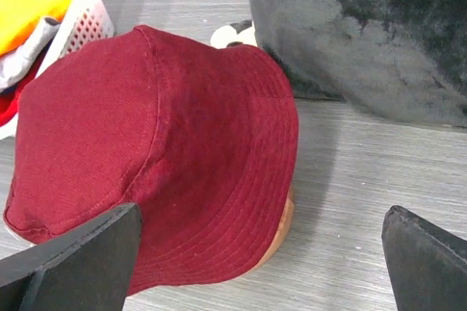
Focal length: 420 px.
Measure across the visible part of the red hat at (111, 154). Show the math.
Real span: about 18.8 cm
Endpoints: (16, 137), (289, 188)
Span in pixels = sqrt((289 - 16)^2 + (188 - 137)^2) = 278 px
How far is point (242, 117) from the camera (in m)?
0.290
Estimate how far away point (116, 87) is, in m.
0.247
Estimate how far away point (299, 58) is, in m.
0.406
